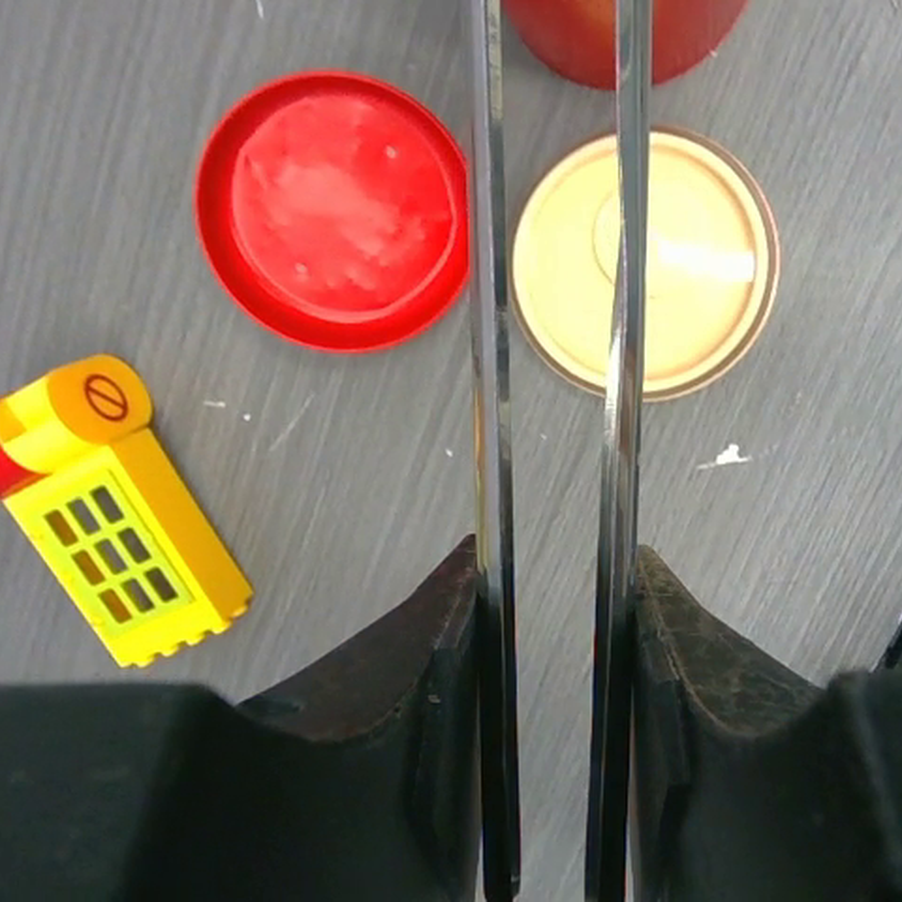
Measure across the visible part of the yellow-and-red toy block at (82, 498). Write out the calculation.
Physical size ~ 13.6 cm
Opposite edges: (24, 388), (164, 654)
Apparent size = sqrt((164 - 24)**2 + (654 - 388)**2) = 301 px
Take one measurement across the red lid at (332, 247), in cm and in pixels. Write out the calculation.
Physical size ~ 11.1 cm
Opposite edges: (332, 72), (332, 350)
Apparent size = 350 - 72 = 278 px
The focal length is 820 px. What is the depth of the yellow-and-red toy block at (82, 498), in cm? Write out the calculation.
Distance = focal length * physical size / apparent size = 820 * 13.6 / 301 = 37.0 cm
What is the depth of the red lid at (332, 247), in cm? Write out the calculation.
Distance = focal length * physical size / apparent size = 820 * 11.1 / 278 = 32.7 cm
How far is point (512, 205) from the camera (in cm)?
35.6
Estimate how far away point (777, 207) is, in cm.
33.7
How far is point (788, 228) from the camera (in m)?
0.338
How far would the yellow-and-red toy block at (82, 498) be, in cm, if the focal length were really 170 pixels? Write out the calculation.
Distance = focal length * physical size / apparent size = 170 * 13.6 / 301 = 7.7 cm
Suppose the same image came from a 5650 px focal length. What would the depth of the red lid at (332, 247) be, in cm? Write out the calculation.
Distance = focal length * physical size / apparent size = 5650 * 11.1 / 278 = 225.6 cm
